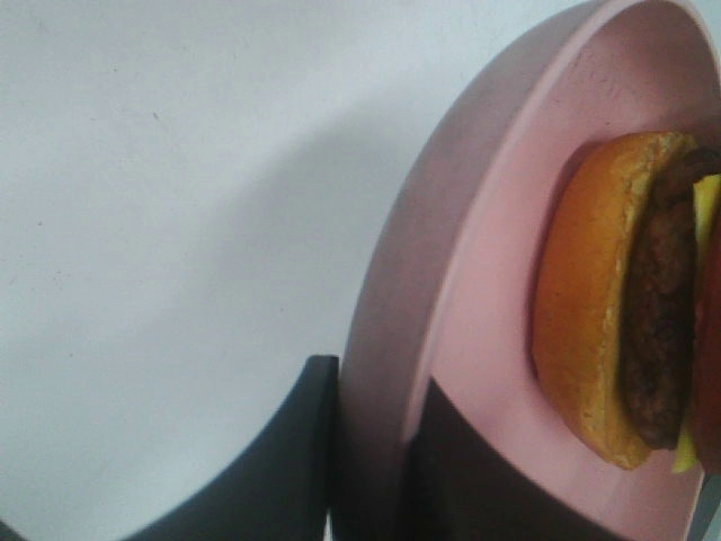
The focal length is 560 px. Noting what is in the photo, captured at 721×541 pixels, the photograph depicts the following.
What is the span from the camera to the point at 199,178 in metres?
0.251

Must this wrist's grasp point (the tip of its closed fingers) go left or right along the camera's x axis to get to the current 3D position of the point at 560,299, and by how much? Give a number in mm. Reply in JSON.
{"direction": "right", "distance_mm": 55}

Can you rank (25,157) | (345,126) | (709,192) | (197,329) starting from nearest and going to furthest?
(709,192), (25,157), (197,329), (345,126)

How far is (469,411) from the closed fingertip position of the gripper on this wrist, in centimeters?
4.3

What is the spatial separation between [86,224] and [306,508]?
0.627 feet

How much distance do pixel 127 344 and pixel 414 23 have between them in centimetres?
22.8

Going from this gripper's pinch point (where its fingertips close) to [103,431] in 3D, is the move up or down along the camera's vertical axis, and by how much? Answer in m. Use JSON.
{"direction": "down", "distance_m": 0.047}

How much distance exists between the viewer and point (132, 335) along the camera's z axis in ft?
0.800

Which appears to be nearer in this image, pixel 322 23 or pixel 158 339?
pixel 158 339

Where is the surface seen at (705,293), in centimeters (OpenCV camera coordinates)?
(8.4, 1.1, 13.8)

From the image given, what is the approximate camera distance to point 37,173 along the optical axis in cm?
20.9

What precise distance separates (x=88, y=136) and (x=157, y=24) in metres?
0.053

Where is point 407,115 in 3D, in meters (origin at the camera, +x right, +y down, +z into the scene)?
(0.027, -0.079, 0.332)

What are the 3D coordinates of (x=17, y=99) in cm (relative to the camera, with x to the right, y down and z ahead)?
(-12.1, -5.3, 20.0)

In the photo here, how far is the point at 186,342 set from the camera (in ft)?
0.858

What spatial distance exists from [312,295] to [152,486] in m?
0.118

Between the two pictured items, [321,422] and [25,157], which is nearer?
[321,422]

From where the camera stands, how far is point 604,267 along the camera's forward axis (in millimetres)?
150

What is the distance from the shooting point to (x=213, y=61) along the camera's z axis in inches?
9.69

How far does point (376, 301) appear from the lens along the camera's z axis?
0.307ft

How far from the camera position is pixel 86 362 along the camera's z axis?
0.232 m

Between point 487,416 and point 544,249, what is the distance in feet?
0.167

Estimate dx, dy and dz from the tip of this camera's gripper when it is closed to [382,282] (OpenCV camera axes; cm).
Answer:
(0.3, -2.6, -2.7)

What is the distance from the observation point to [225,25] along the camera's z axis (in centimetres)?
24.7

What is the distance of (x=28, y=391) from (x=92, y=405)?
0.086ft

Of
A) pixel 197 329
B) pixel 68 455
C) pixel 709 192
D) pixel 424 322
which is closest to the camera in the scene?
pixel 424 322

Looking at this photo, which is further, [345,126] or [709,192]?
[345,126]
